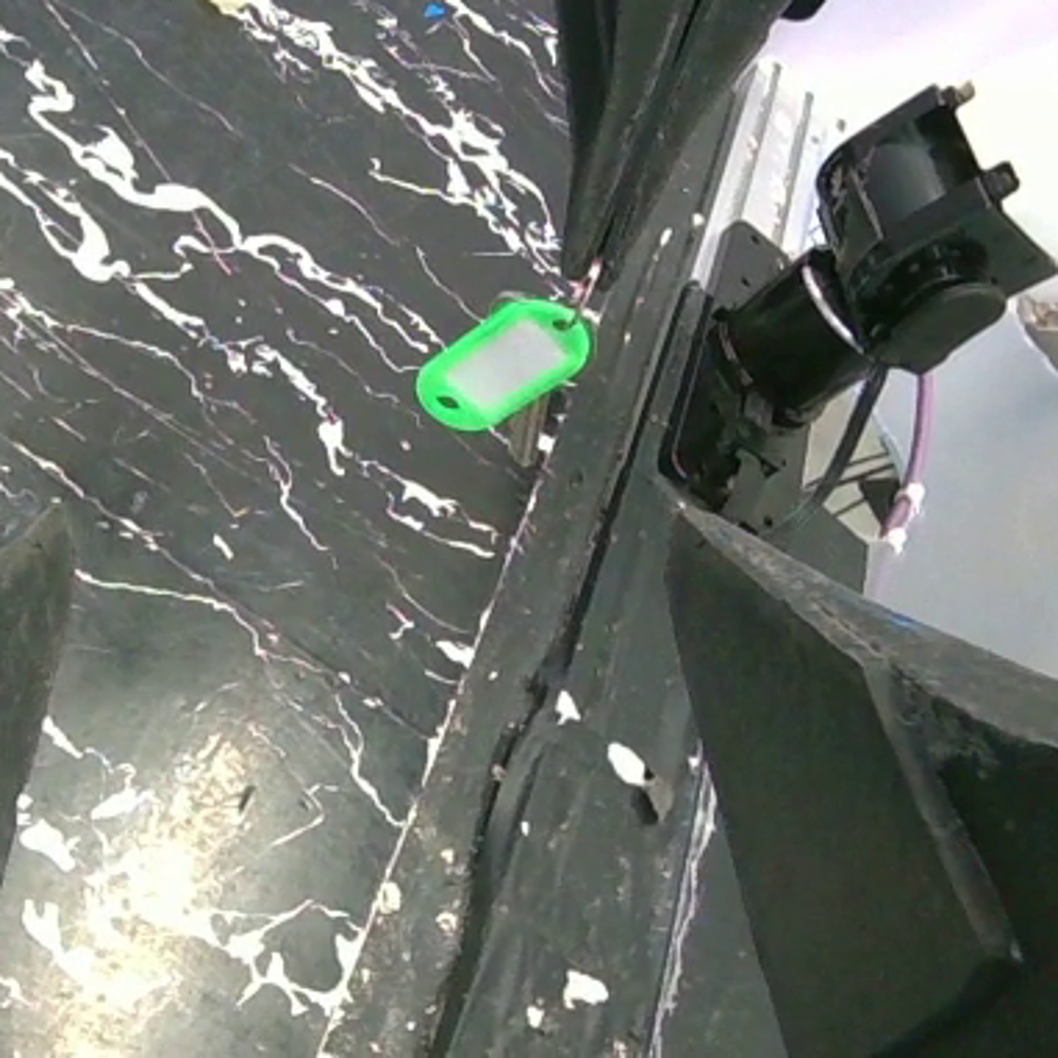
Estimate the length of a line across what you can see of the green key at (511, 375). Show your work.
True size ≈ 2.2 cm
Endpoints: (479, 327), (530, 403)
Apparent size = √((530 − 479)² + (403 − 327)²) = 92 px
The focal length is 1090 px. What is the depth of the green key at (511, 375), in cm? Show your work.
Distance from the camera = focal length × true size / apparent size = 1090 × 2.2 / 92 = 26.1 cm
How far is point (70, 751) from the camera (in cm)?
28.2
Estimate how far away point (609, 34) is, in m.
0.222
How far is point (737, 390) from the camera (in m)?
0.503
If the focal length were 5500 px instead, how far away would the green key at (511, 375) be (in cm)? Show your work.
Distance from the camera = focal length × true size / apparent size = 5500 × 2.2 / 92 = 131.5 cm
